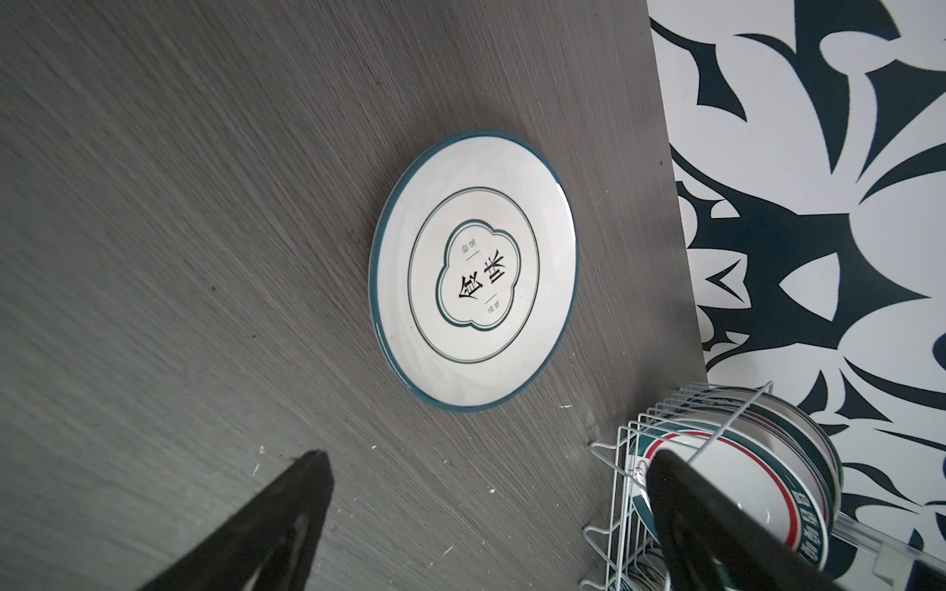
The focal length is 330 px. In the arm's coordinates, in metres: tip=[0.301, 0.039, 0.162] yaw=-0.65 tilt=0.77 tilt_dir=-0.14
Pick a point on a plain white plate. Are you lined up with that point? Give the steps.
Plain white plate: pixel (474, 249)
Spot straight below the gripper: (332, 348)
Offset right in the image ~ 0.101 m
Offset up in the image ~ 0.055 m
Image right, in the arm's axes = (cos(yaw), sin(yaw)) = (cos(-0.65), sin(-0.65)) = (0.796, -0.605)
Image up, in the arm's axes = (-sin(yaw), cos(yaw)) = (0.605, 0.796)
Move = offset right * image right + offset up * image up = 0.101 * (0.796, -0.605) + 0.055 * (0.605, 0.796) = (0.114, -0.017) m
New position = tip + move = (0.301, 0.039) + (0.114, -0.017) = (0.415, 0.022) m
Length of the move = sqrt(0.114**2 + (-0.017)**2) = 0.115 m
Lined up (within 0.02 m)? 0.115 >= 0.02, so no
